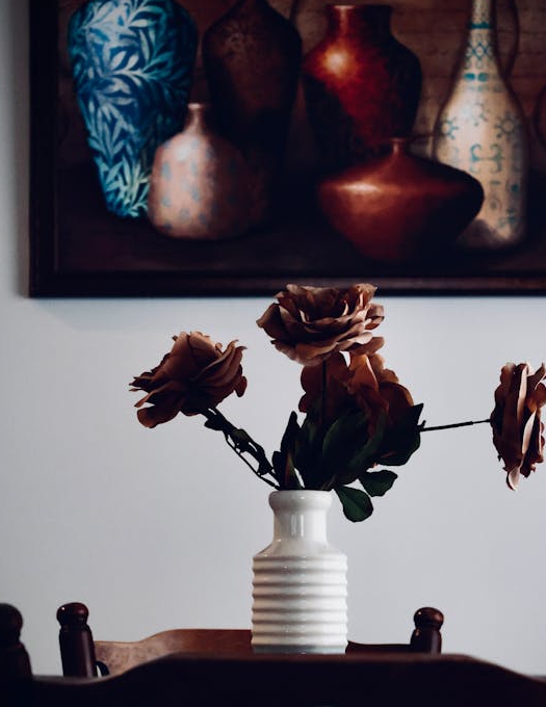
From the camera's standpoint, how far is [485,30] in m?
2.12

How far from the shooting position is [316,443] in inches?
43.9

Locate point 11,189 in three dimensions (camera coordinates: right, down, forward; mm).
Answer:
(-471, -295, 2128)

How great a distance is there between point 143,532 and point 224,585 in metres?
0.17

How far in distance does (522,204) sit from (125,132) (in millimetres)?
724

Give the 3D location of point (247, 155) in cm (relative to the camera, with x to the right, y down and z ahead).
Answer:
(-5, -36, 210)

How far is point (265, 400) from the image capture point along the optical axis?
6.77 feet

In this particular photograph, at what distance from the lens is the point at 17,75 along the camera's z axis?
2.15m

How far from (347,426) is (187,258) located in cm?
104

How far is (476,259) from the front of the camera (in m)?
2.06

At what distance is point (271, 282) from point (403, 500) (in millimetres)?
449

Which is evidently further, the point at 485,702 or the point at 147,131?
the point at 147,131

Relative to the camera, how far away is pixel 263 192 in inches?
82.4

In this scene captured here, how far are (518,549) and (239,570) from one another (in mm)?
488

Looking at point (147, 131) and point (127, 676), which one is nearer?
point (127, 676)

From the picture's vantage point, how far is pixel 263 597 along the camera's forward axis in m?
1.05

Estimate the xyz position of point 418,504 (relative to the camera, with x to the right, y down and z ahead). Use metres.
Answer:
(0.26, 0.27, 2.02)

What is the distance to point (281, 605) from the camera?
3.40 ft

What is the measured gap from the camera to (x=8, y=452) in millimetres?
2067

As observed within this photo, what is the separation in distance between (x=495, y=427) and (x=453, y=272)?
962mm
